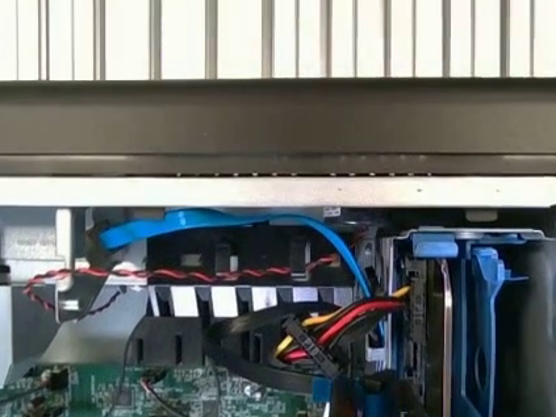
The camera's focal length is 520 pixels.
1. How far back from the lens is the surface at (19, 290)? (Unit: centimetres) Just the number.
28
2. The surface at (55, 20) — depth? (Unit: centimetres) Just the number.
40
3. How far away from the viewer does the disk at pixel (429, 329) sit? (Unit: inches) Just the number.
8
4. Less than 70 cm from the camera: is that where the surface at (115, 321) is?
Yes
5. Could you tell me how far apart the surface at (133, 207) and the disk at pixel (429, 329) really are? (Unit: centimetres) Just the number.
12
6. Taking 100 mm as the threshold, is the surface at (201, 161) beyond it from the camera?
Yes
